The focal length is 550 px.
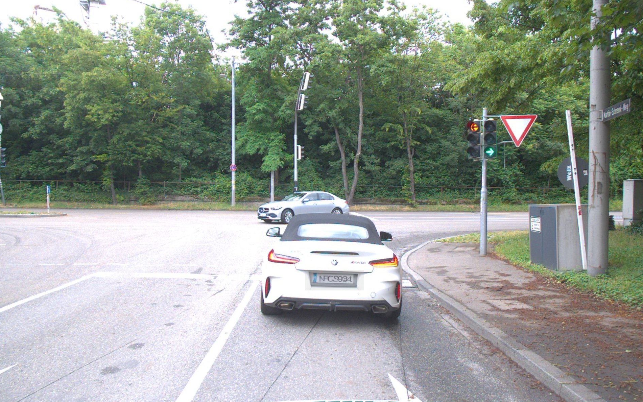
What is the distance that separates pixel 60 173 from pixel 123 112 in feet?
19.3

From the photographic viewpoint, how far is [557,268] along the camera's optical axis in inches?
413

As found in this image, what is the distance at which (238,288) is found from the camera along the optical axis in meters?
9.28

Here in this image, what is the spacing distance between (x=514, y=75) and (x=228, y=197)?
1068 inches

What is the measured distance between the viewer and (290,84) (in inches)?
1743

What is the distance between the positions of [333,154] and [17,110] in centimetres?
2132

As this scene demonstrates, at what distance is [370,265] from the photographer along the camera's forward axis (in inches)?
254

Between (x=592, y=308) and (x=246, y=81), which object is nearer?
(x=592, y=308)

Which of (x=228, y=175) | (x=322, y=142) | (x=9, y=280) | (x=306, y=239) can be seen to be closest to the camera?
(x=306, y=239)

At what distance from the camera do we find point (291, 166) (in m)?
39.6

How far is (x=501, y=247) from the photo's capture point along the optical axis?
1388 centimetres

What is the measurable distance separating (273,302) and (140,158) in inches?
1274

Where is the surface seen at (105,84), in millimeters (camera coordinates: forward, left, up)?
(35888, 14124, 7314)

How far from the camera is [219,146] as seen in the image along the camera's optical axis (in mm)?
40861

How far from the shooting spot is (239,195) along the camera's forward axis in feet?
128

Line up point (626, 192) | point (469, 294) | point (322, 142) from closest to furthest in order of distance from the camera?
point (469, 294), point (626, 192), point (322, 142)

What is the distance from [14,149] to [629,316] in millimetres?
44129

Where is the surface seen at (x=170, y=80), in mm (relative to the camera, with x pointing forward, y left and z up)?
(38540, 10650, 8060)

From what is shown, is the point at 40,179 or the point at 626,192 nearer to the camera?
the point at 626,192

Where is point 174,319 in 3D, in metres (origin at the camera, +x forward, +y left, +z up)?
(6.91, 1.85, -1.42)

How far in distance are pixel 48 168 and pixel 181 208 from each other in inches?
408

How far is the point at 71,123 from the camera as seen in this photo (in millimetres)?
34988

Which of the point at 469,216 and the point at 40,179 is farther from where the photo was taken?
the point at 40,179
